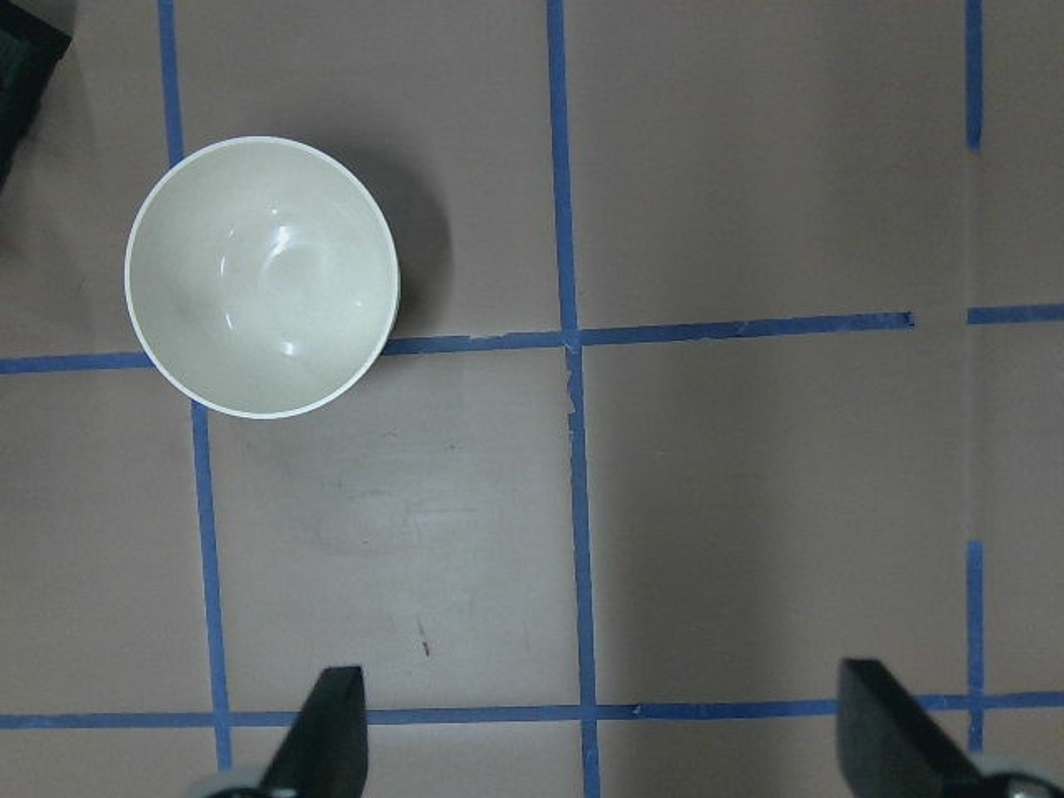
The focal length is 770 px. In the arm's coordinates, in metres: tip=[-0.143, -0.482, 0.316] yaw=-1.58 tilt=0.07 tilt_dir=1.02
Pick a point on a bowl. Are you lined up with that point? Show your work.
Bowl: pixel (263, 275)
Spot straight below the gripper: (587, 457)
Offset right in the image ≈ -0.199 m
Offset up in the image ≈ 0.115 m
Image right, in the arm's axes = (cos(yaw), sin(yaw)) = (cos(-1.58), sin(-1.58)) = (-0.009, -1.000)
Image up, in the arm's axes = (-sin(yaw), cos(yaw)) = (1.000, -0.009)
Move = offset right × image right + offset up × image up = -0.199 × (-0.009, -1.000) + 0.115 × (1.000, -0.009) = (0.117, 0.198) m
Target = tip + move = (-0.143, -0.482) + (0.117, 0.198) = (-0.026, -0.284) m
Distance to move = √(0.117² + 0.198²) = 0.230 m
Lined up (within 0.02 m)? 0.230 ≥ 0.02, so no
